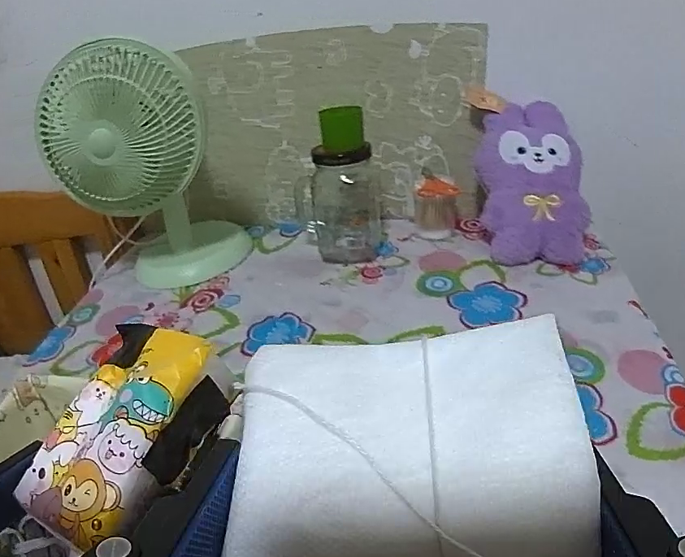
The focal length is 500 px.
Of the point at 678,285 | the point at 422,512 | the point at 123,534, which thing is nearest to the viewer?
the point at 422,512

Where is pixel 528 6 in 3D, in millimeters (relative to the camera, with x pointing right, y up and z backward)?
(231, 363, -557)

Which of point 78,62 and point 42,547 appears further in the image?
point 78,62

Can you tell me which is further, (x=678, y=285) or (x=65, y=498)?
(x=678, y=285)

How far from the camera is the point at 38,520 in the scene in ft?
0.37

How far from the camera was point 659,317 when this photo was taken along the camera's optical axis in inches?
29.21

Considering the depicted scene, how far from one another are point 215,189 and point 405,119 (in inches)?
12.03

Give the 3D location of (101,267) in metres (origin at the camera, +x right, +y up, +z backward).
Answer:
(-0.438, 0.025, -0.836)

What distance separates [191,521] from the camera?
0.269 ft

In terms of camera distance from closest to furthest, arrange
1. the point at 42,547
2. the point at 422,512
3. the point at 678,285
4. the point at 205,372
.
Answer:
the point at 422,512 → the point at 205,372 → the point at 42,547 → the point at 678,285

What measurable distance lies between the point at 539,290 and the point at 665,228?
1.101 ft

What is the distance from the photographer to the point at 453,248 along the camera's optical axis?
0.63 metres

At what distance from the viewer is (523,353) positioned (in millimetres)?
107

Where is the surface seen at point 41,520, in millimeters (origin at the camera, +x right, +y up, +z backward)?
(-88, -65, -111)

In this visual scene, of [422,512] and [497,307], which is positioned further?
[497,307]

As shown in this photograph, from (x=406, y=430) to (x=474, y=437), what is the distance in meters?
0.01

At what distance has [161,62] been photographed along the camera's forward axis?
46.4cm

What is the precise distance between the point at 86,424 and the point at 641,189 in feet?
2.47

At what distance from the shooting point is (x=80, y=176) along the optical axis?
514 millimetres

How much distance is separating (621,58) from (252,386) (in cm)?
68.1

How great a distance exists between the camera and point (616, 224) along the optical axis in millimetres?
681

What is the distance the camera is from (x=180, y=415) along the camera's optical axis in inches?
5.14

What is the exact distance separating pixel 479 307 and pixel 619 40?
429 mm
